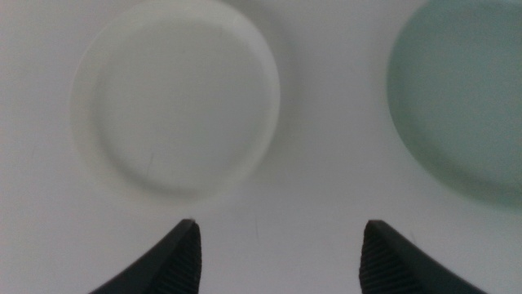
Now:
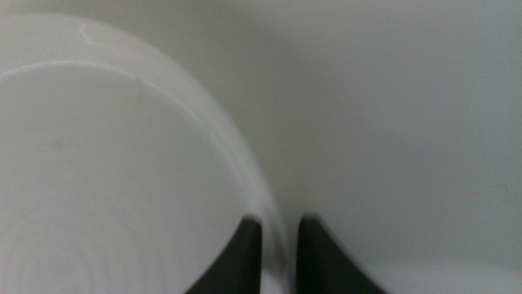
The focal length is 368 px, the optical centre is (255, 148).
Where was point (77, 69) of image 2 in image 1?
[202, 28]
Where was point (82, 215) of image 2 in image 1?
[200, 82]
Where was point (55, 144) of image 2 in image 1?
[190, 56]
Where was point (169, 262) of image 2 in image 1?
[235, 100]
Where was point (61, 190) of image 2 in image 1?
[191, 73]
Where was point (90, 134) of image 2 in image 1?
[206, 52]
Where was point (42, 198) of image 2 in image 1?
[182, 76]
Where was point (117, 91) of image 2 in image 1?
[219, 37]
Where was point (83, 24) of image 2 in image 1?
[205, 12]
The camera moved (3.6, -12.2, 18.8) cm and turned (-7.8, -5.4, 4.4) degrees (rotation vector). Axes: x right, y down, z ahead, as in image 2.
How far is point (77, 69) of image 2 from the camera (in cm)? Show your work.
Match in image 1: (202, 28)
Lens distortion: small
Corrected for the turn = (202, 28) rotated by (7.8, 5.4, -4.4) degrees = (224, -25)
Shift in x = 224 - 77 = 147 px
Pixels from centre = 224 - 255 = -31 px
Depth = (focal length * move right - pixels from centre * move ahead) / shift = (368 * 3.6 - (-31) * 18.8) / 147 = (1324.8 - (-582.8)) / 147 = 1907.6 / 147 = 13.0 cm
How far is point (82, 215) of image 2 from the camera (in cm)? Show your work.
Match in image 1: (200, 82)
Lens distortion: small
Corrected for the turn = (200, 82) rotated by (7.8, 5.4, -4.4) degrees = (227, 33)
Shift in y = 33 - 215 = -182 px
Pixels from centre = 33 - 148 = -115 px
Depth = (focal length * move down - pixels from centre * move ahead) / shift = (368 * (-12.2) - (-115) * 18.8) / (-182) = (-4489.6 - (-2162)) / (-182) = -2327.6 / (-182) = 12.8 cm
